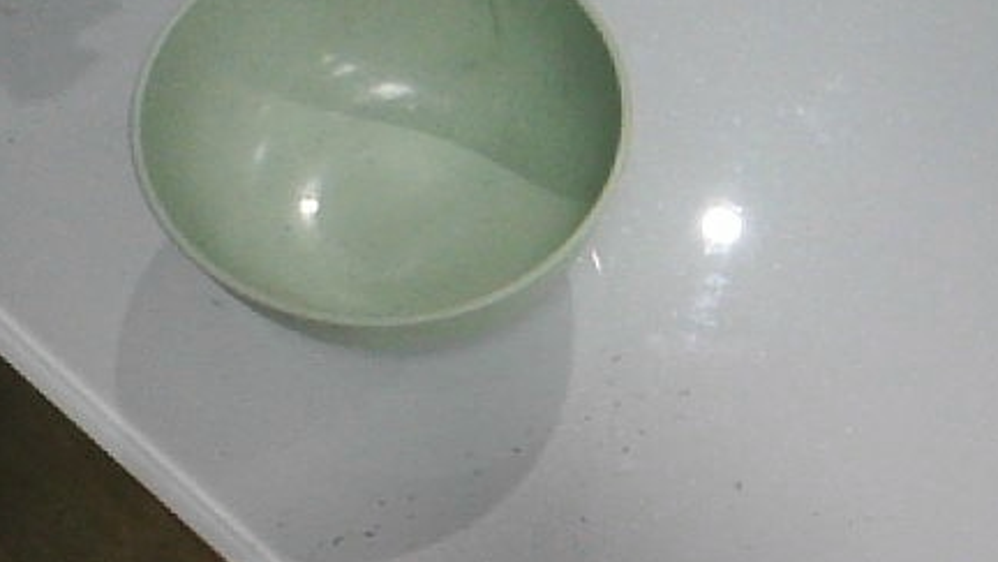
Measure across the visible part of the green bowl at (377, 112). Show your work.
True size ≈ 12.9 cm
Edge pixels: (135, 124), (622, 124)
Apparent size = 622 - 135 = 487 px
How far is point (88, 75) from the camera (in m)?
0.382
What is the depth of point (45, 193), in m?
0.364
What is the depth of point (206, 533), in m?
0.324
